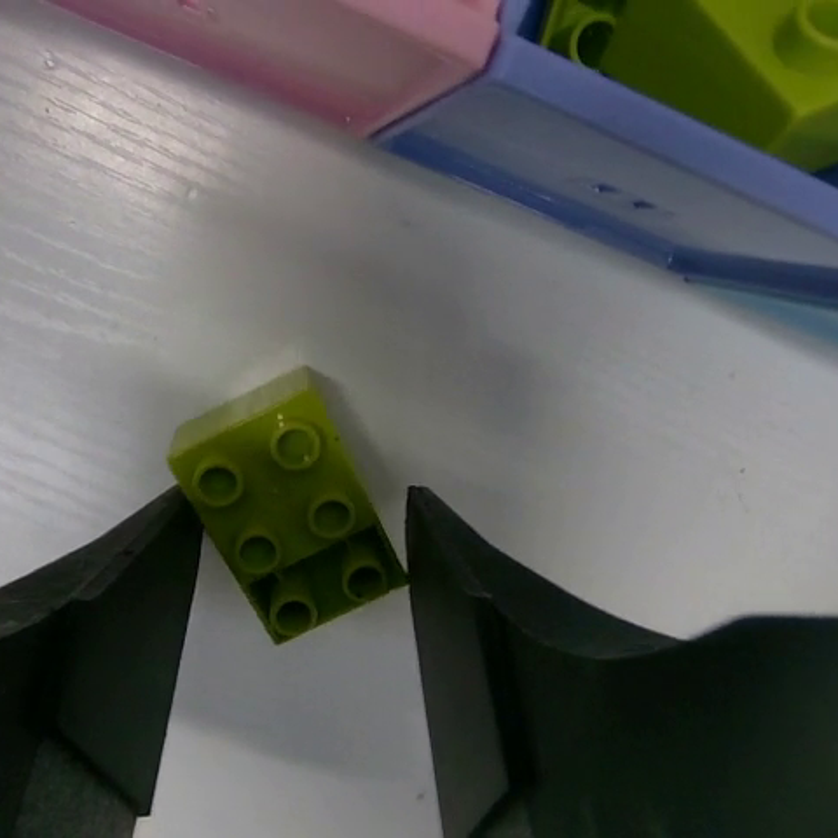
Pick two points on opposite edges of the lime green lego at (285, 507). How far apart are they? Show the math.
Actual size: about 3.0 cm
Edges: (213, 543), (356, 473)
Apparent size = sqrt((356 - 213)^2 + (543 - 473)^2) = 159 px
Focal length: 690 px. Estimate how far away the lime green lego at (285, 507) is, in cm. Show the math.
Distance = focal length * actual size / apparent size = 690 * 3.0 / 159 = 13.0 cm
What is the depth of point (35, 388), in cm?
14.0
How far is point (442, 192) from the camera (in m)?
0.137
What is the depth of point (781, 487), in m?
0.164
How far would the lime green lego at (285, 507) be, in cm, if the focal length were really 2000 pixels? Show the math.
Distance = focal length * actual size / apparent size = 2000 * 3.0 / 159 = 37.7 cm
